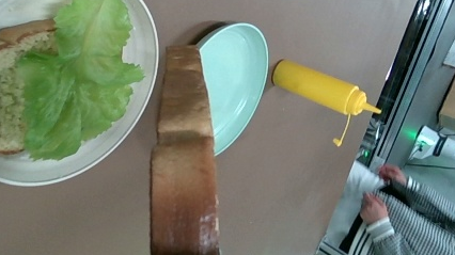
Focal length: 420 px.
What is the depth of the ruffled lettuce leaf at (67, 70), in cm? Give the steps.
True size ≈ 8.3 cm
Endpoints: (21, 77), (124, 62)
Size in pixels = sqrt((124 - 21)^2 + (77 - 62)^2) = 104 px
Distance = focal length * true size / size in pixels = 420 * 8.3 / 104 = 33.5 cm
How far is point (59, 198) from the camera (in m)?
0.442
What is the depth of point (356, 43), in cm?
101.4
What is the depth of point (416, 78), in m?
1.982
